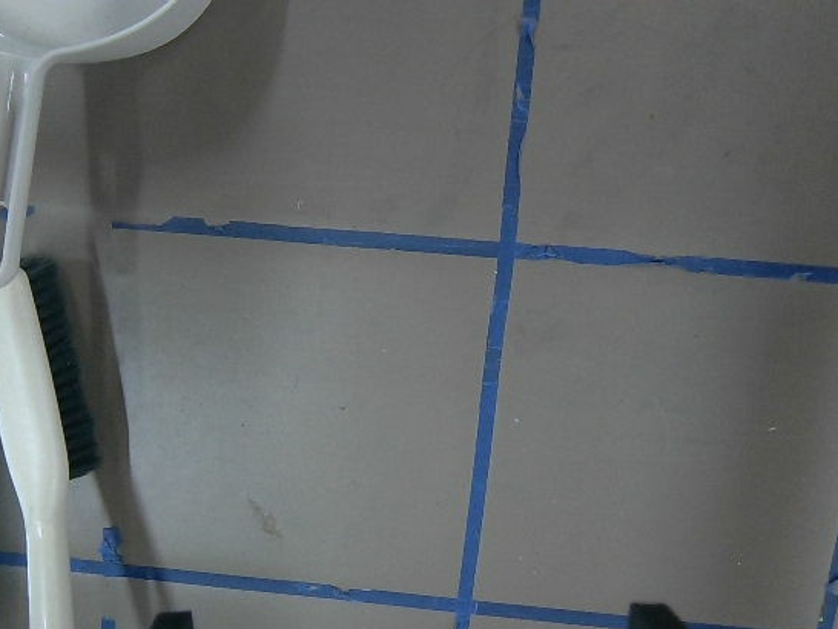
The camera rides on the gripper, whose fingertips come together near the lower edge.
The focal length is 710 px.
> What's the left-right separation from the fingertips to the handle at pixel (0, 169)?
20.1cm to the left
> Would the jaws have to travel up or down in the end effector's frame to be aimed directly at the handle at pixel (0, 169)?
up
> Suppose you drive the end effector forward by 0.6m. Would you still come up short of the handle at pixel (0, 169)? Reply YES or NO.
NO
